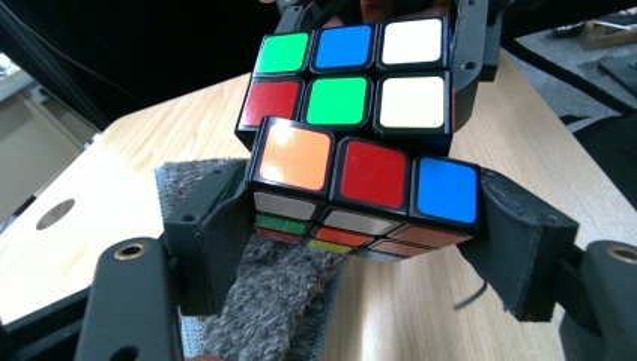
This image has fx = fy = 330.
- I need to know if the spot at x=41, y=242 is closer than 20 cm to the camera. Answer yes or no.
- No.
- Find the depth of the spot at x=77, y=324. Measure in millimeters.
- Approx. 62 mm.
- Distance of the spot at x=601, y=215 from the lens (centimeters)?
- Approx. 16.1 cm.
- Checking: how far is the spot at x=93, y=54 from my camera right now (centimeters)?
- Approx. 121.3 cm.
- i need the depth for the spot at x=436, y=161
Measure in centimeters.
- Approx. 8.5 cm.
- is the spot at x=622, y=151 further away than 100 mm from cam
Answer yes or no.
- Yes.
